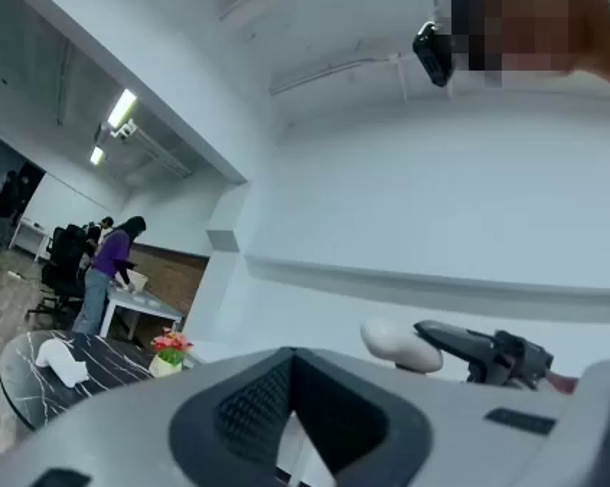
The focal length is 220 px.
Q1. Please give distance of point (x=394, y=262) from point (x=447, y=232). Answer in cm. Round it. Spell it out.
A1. Thirty-four centimetres.

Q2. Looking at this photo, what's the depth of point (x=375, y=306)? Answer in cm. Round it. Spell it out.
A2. One hundred twenty-six centimetres.

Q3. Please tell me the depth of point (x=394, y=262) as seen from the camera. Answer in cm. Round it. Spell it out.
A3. One hundred fifteen centimetres.

